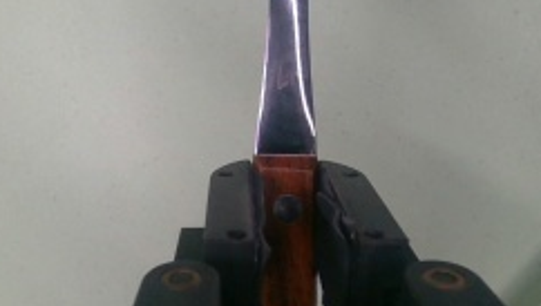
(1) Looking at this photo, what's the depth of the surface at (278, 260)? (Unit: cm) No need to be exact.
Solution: 9cm
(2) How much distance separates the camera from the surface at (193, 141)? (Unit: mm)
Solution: 176mm
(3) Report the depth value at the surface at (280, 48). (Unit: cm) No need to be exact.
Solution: 10cm
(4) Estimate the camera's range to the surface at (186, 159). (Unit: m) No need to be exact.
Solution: 0.18m
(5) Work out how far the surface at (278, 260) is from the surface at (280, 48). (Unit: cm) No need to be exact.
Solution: 4cm
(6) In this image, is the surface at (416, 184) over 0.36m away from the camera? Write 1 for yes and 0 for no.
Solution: 0
